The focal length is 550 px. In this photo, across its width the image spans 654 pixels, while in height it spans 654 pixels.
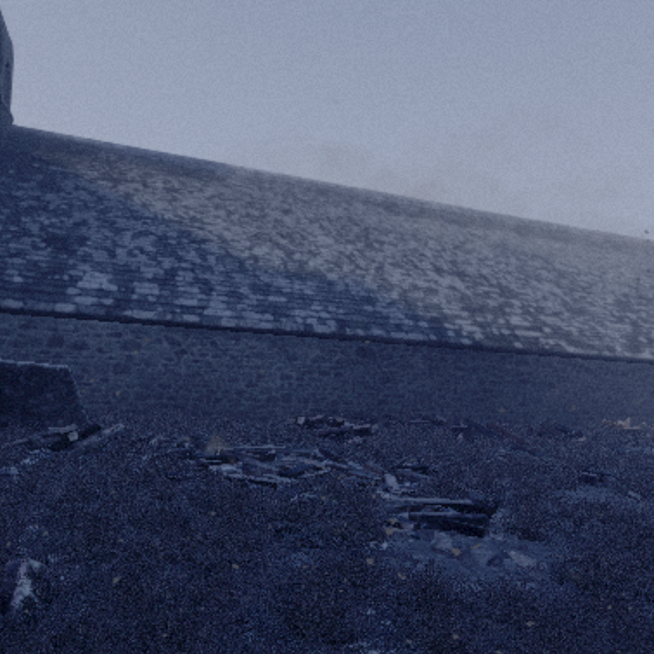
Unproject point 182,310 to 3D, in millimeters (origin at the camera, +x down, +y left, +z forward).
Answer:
(-411, 3877, 14807)

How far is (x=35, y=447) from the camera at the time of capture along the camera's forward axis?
985 cm

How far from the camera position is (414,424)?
49.9 feet

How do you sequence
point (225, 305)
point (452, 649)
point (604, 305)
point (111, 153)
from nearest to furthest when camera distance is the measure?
point (452, 649) → point (225, 305) → point (111, 153) → point (604, 305)

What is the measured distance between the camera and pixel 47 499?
277 inches

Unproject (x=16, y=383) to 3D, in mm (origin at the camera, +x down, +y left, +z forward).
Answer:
(1160, 6320, 11116)

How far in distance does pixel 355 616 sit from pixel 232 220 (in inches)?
626

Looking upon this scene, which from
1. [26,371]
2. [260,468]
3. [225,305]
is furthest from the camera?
[225,305]

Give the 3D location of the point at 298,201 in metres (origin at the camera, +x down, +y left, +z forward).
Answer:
(-4.71, 1.11, 21.33)

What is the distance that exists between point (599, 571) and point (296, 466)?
5.60m

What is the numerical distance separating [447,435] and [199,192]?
11742 mm

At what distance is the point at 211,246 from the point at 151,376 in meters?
4.89

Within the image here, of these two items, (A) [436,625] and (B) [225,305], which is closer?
(A) [436,625]

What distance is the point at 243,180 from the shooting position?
21.2m

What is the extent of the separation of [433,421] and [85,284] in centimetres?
1027

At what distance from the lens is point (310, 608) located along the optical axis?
456 centimetres

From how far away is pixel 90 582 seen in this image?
467 centimetres

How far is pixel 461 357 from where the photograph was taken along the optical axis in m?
17.6

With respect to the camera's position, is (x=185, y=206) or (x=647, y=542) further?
(x=185, y=206)

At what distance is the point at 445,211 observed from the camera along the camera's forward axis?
80.8 ft

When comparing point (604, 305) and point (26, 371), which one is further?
point (604, 305)

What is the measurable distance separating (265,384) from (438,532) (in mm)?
8564

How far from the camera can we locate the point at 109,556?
5361 millimetres
